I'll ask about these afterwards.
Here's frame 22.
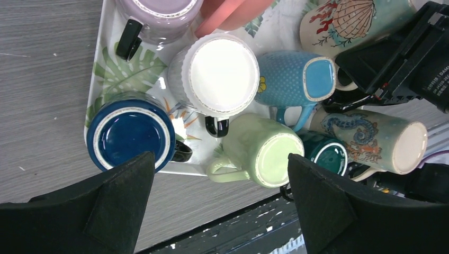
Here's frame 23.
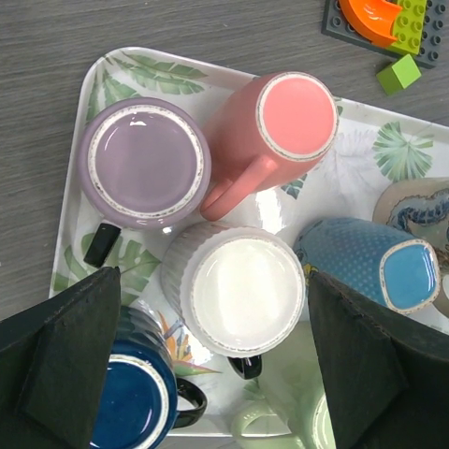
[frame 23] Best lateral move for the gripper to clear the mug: right.
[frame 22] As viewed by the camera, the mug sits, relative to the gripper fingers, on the left.
